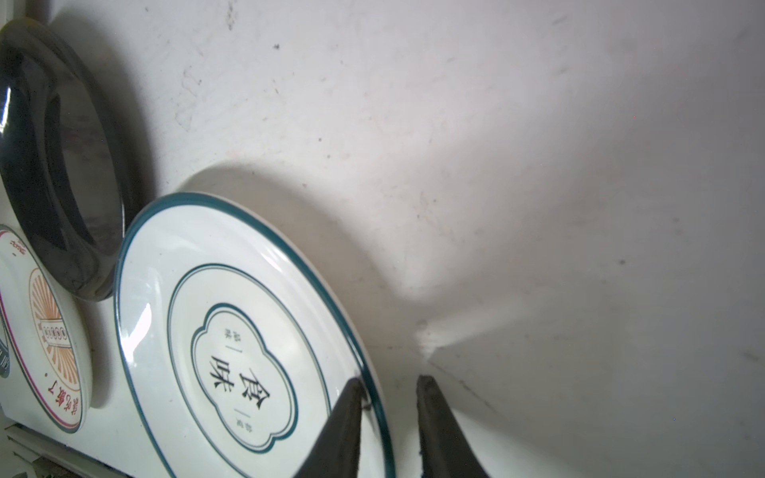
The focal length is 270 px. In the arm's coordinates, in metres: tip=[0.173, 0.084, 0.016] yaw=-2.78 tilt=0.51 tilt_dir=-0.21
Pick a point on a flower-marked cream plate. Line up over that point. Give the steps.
Flower-marked cream plate: pixel (240, 344)
Spot straight below the gripper: (384, 389)
Gap right in the image ≈ -0.078 m
Gap up in the image ≈ -0.006 m, ignoring height (the point only appears above the landing spot because of the viewpoint)
Image right, in the arm's axes = (cos(yaw), sin(yaw)) = (cos(-2.78), sin(-2.78)) = (-0.935, -0.354)
Image up, in the arm's axes = (-sin(yaw), cos(yaw)) = (0.354, -0.935)
Move = gap right × image right + gap up × image up = -0.078 × (-0.935, -0.354) + (-0.006) × (0.354, -0.935) = (0.071, 0.033) m
New position = tip + move = (0.173, 0.084) + (0.071, 0.033) = (0.244, 0.117) m
Distance to move = √(0.071² + 0.033²) = 0.078 m
Lined up to begin with (within 0.02 m)? 0.078 ≥ 0.02, so no
